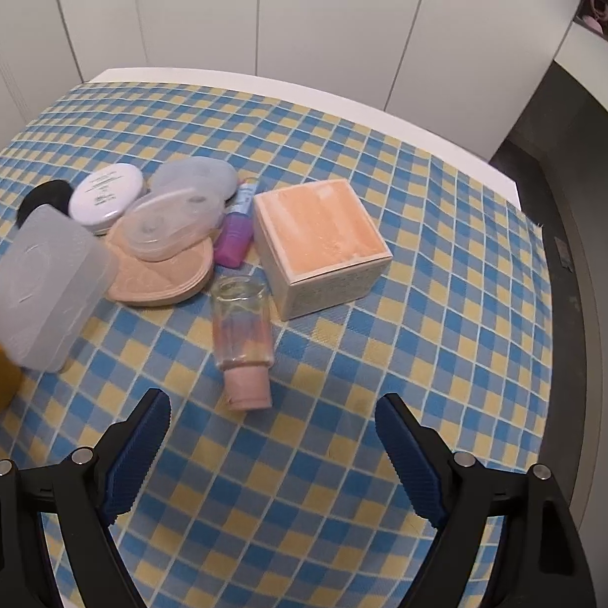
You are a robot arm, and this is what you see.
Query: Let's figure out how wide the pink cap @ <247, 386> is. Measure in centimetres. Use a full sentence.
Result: In reality, the pink cap @ <247, 386> is 2 cm wide.
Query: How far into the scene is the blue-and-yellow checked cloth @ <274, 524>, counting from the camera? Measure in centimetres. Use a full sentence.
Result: The distance from the camera to the blue-and-yellow checked cloth @ <274, 524> is 12 cm.
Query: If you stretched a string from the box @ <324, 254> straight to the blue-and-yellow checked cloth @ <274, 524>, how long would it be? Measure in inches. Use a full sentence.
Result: A straight line from the box @ <324, 254> to the blue-and-yellow checked cloth @ <274, 524> would be 5 in long.
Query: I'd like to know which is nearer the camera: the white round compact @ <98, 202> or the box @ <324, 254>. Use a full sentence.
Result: Measured from the camera, the closer of the white round compact @ <98, 202> and the box @ <324, 254> is the box.
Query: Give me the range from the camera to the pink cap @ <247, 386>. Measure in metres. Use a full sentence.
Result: The distance between the lens and the pink cap @ <247, 386> is 0.13 m.
